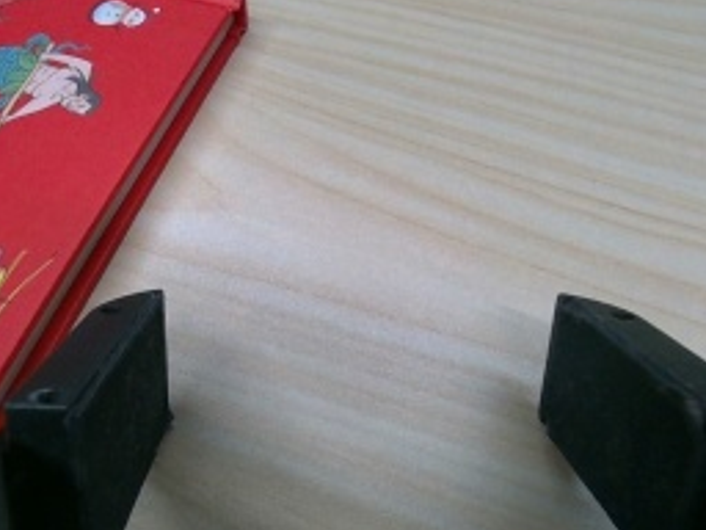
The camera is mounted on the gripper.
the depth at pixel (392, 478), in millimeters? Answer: 99
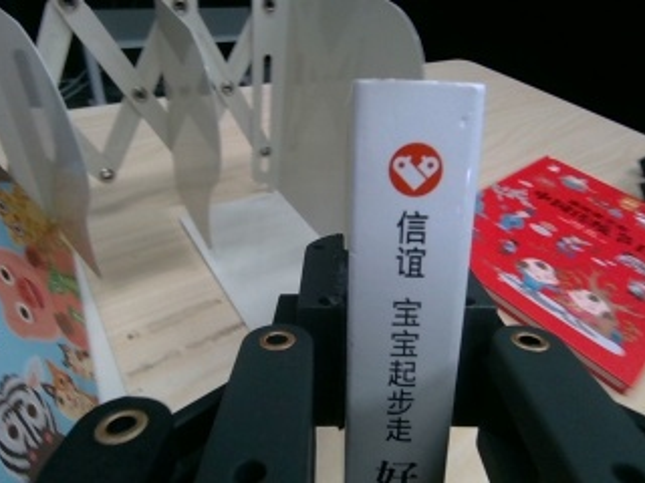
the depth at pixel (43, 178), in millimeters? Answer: 257
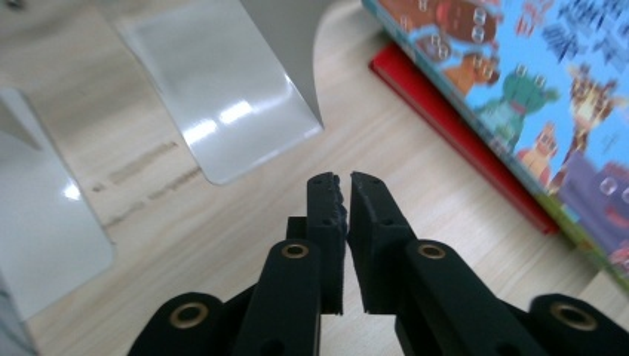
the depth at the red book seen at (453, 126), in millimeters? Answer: 229
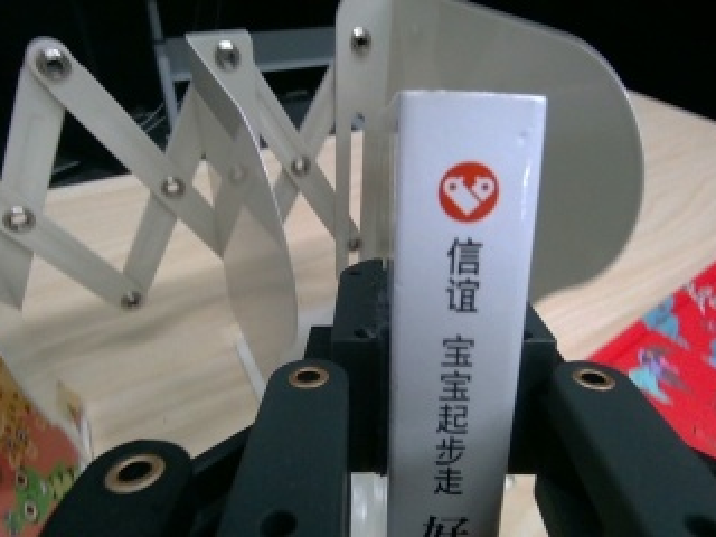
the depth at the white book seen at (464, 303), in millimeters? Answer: 68
